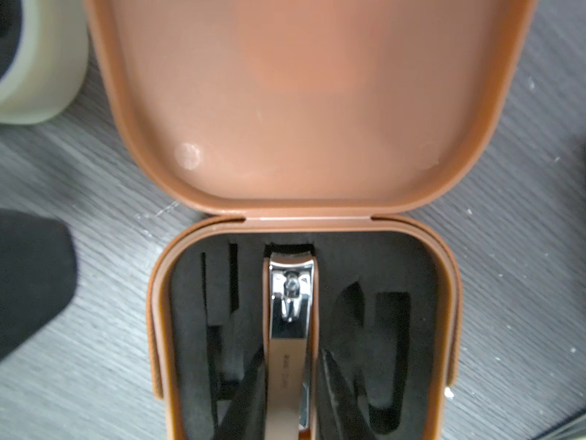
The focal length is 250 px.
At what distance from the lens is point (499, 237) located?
100 millimetres

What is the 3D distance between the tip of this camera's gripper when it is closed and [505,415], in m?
0.11

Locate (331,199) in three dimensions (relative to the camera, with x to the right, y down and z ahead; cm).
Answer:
(1.2, -0.6, 7.3)

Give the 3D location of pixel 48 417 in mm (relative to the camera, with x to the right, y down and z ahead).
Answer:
(-107, 80, 111)

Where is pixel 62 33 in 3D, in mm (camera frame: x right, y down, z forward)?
(-66, -50, 73)

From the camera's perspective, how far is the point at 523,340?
10.8 centimetres

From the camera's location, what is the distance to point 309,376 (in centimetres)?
7.9

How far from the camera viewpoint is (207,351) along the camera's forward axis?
0.08m

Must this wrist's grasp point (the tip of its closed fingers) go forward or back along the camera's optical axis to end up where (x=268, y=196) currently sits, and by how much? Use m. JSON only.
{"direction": "back", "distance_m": 0.021}

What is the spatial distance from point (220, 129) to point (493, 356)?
14.4 centimetres

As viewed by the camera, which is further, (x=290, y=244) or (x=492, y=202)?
(x=492, y=202)

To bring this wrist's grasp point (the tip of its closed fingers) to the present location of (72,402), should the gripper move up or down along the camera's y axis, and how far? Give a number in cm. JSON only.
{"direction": "down", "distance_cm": 2.3}

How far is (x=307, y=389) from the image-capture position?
0.08 metres

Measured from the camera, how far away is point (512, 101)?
3.59 inches

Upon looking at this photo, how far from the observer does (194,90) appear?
6.6 centimetres

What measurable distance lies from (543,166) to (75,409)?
21.9 centimetres

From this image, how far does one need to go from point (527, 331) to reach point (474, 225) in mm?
55

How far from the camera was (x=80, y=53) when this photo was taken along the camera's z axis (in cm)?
8.2

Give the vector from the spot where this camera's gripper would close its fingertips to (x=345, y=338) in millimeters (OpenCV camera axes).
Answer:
(14, -14, -14)

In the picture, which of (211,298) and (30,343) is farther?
(30,343)

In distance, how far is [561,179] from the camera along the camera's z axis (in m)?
0.10

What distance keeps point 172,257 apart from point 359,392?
6.6 centimetres

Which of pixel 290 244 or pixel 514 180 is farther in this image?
pixel 514 180

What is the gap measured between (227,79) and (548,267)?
143 millimetres
